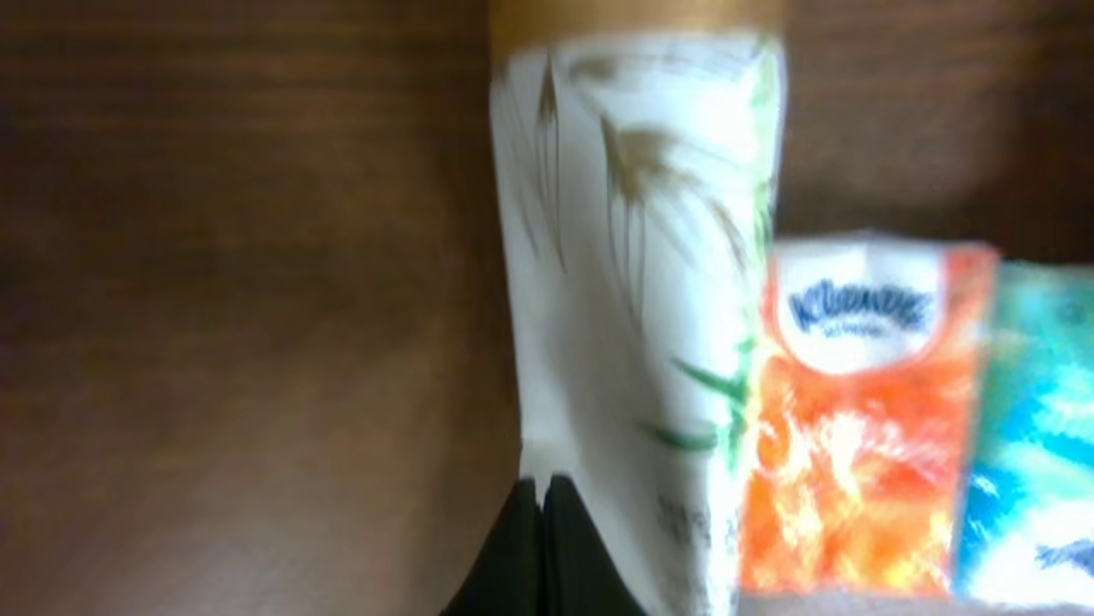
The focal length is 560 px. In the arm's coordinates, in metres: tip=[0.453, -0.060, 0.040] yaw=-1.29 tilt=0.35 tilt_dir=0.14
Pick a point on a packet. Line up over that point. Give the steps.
Packet: pixel (879, 300)
Spot straight below the gripper: (537, 439)
Error right in the picture ≈ 0.069 m
Error up in the picture ≈ 0.033 m
Picture right, in the arm's axes = (cos(yaw), sin(yaw)) = (cos(-1.29), sin(-1.29)) = (0.277, -0.961)
Picture up, in the arm's axes = (-sin(yaw), cos(yaw)) = (0.961, 0.277)
Move = error right × picture right + error up × picture up = 0.069 × (0.277, -0.961) + 0.033 × (0.961, 0.277) = (0.051, -0.057) m
Goal = tip + move = (0.453, -0.060) + (0.051, -0.057) = (0.504, -0.117) m
Distance to move = √(0.051² + (-0.057)²) = 0.076 m
Already lined up (within 0.02 m)? 0.076 ≥ 0.02, so no
